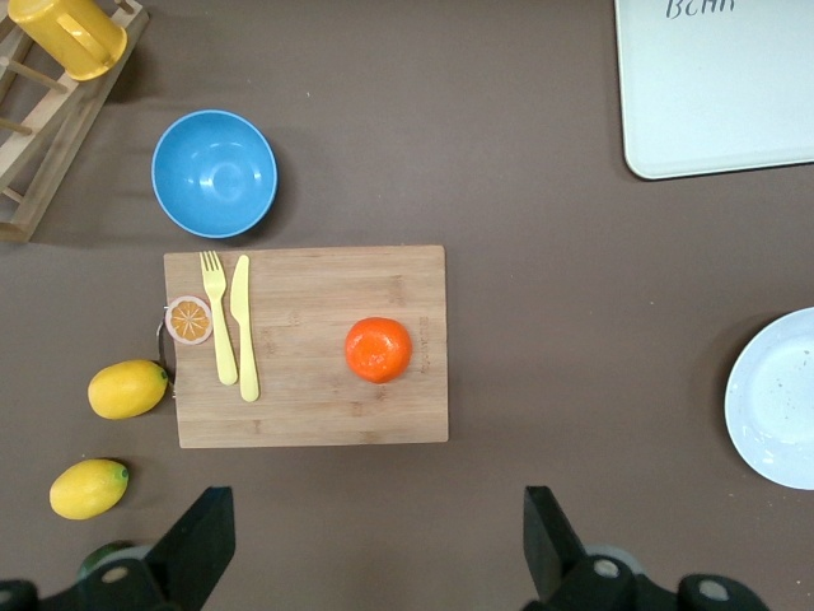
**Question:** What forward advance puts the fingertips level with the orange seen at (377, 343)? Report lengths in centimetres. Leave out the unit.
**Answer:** 36.0

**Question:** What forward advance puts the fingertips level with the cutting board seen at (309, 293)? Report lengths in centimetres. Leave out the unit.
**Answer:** 42.0

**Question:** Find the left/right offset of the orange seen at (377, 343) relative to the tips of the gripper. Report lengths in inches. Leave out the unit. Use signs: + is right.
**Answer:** -1.0

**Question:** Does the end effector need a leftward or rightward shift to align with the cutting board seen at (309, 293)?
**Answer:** left

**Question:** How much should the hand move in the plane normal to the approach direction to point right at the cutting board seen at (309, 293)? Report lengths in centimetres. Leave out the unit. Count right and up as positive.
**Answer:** [-10.9, 4.6]

